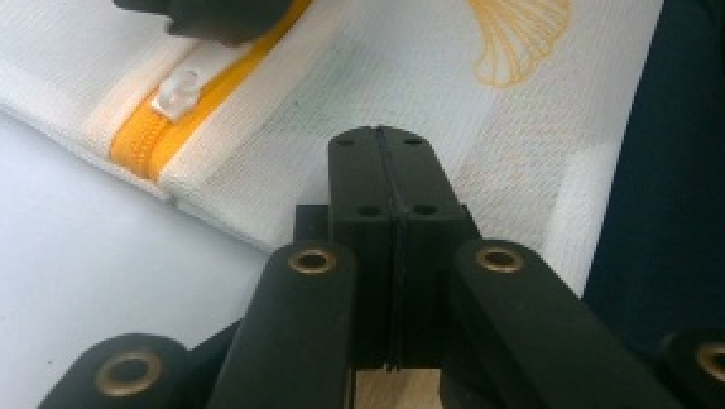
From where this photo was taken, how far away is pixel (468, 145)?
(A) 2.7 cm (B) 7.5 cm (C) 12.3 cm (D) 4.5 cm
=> (C)
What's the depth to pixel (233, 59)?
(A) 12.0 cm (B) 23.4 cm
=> (A)
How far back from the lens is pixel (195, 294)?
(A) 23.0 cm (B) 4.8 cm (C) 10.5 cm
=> (C)
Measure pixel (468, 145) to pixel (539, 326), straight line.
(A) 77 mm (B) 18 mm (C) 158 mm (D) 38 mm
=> (A)
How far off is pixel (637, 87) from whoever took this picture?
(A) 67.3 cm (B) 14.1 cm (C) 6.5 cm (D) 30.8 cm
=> (B)
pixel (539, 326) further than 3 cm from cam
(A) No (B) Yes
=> (B)
